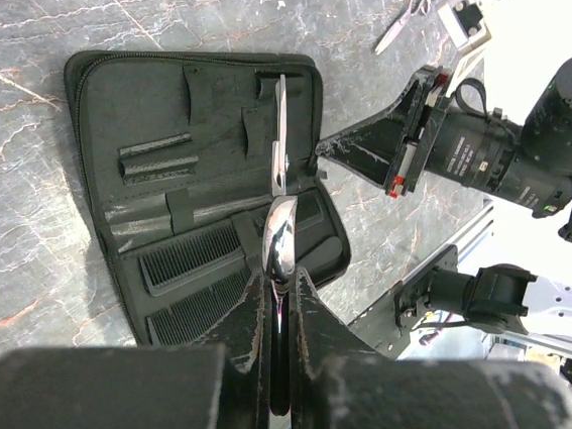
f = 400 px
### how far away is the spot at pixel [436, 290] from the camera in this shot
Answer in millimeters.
Close to 585mm.

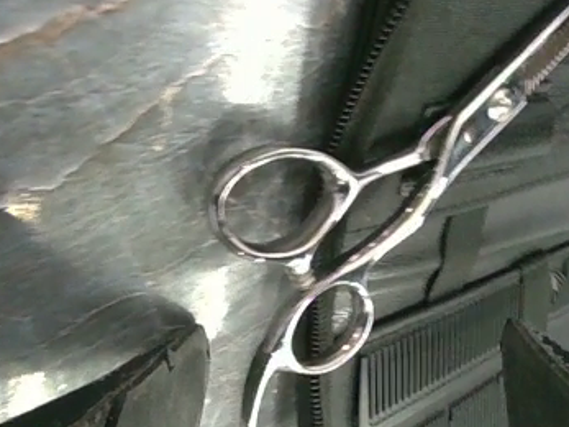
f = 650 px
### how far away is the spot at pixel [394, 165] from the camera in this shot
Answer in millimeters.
Close to 152mm.

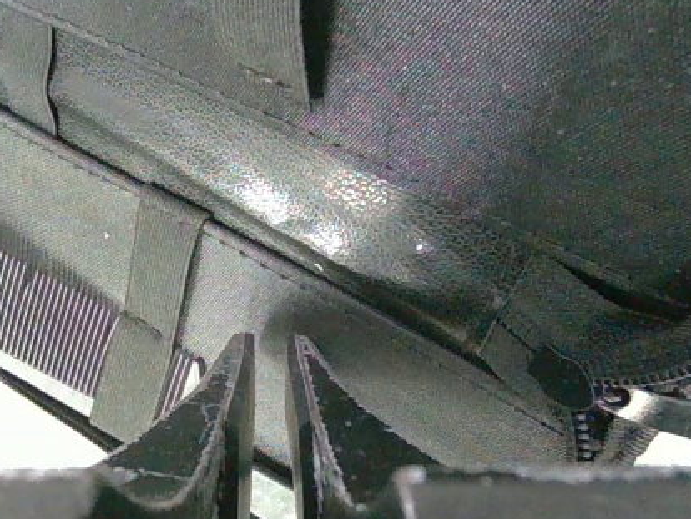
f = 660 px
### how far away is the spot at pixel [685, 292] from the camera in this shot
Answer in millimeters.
Close to 101mm.

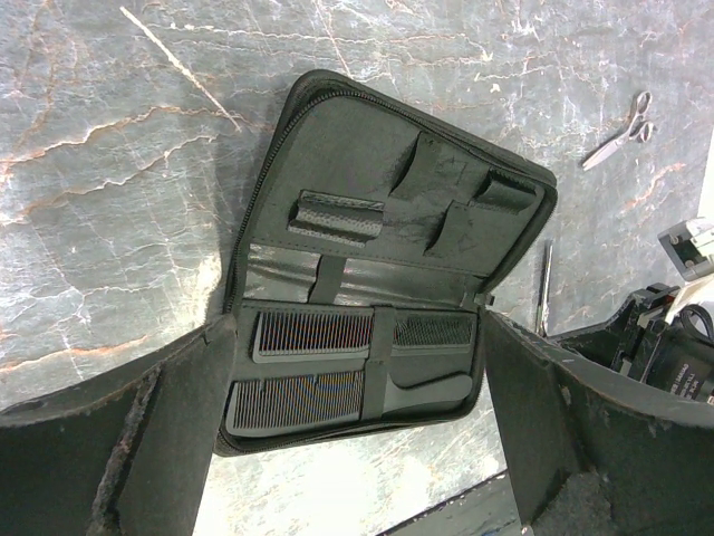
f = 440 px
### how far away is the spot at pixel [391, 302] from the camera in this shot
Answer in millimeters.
Close to 297mm.

